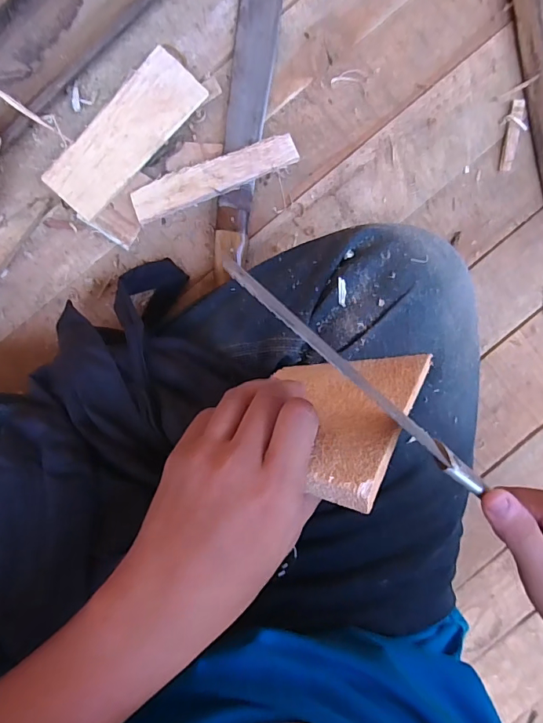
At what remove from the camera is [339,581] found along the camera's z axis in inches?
12.92

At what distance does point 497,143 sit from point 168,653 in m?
0.564

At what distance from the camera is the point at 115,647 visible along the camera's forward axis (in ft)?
0.666

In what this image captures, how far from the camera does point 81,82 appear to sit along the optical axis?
1.481 ft

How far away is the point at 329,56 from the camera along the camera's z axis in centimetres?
47.4

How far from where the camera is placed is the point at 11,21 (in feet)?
1.366

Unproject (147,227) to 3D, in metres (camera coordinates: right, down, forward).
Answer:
(-0.135, -0.146, 0.476)

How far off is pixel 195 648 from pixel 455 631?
27.9 cm

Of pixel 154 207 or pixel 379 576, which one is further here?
pixel 154 207

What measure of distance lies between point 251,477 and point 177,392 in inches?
5.44

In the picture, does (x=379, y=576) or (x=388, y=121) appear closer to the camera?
(x=379, y=576)

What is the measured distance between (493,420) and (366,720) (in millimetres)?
368

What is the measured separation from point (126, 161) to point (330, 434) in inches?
14.38

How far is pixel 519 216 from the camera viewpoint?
0.504 m

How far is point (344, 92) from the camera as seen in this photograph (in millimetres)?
480

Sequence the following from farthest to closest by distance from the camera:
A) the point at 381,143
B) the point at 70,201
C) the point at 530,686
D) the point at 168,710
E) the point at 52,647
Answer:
the point at 530,686, the point at 381,143, the point at 70,201, the point at 168,710, the point at 52,647

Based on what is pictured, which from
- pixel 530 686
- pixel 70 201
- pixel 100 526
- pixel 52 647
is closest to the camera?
pixel 52 647

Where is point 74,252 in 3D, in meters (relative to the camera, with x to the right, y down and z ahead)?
(-0.211, -0.118, 0.472)

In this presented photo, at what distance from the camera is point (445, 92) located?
486 millimetres

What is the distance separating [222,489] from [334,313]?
0.509 feet

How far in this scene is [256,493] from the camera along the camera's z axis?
203 millimetres

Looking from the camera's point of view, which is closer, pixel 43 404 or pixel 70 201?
pixel 43 404

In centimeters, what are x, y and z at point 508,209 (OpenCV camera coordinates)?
(27.2, -17.4, 50.5)
